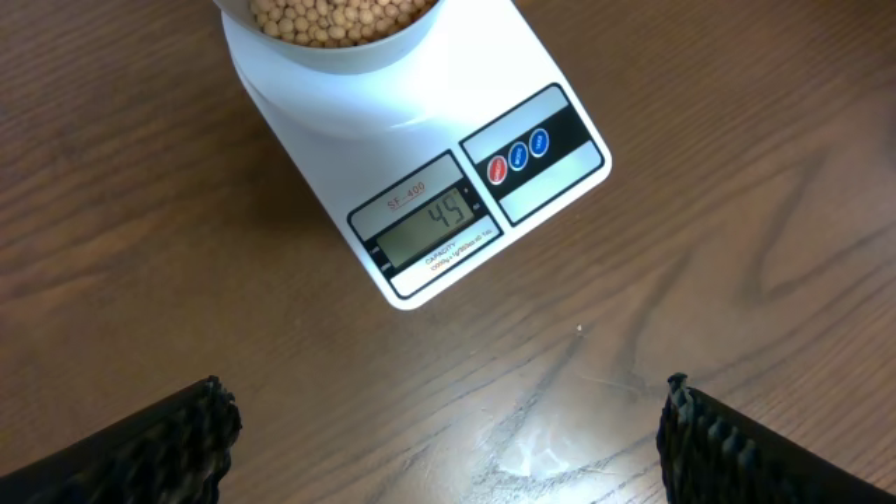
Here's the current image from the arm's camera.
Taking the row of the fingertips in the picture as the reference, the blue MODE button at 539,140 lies above it.
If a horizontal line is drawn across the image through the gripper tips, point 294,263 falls above it.
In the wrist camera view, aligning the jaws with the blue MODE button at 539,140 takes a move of 4.9 cm right and 1.6 cm up.
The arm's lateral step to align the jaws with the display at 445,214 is 0.3 cm left.
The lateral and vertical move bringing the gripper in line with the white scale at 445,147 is 0.3 cm left and 1.4 cm up.
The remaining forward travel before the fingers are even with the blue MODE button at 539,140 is 18.6 cm.
